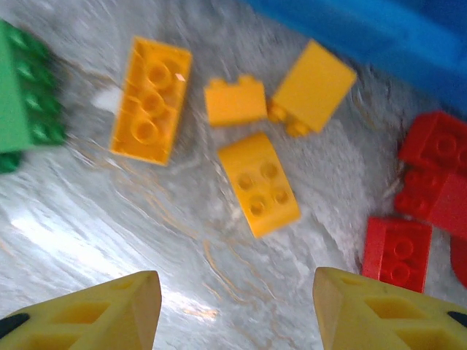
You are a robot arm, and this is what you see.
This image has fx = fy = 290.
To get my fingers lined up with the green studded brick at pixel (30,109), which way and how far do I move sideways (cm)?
Left by 10.7 cm
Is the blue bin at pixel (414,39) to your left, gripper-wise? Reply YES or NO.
NO
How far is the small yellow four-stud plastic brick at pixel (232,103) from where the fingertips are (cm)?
9.3 cm
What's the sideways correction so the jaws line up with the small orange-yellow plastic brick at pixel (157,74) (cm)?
Left by 4.3 cm
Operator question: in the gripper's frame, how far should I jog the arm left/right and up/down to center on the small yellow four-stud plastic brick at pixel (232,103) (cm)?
Left by 0.2 cm and up by 4.2 cm
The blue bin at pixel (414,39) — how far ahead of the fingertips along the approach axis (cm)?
7.6 cm
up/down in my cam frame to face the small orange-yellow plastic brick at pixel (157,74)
Up
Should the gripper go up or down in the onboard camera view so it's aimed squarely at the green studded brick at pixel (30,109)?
Up
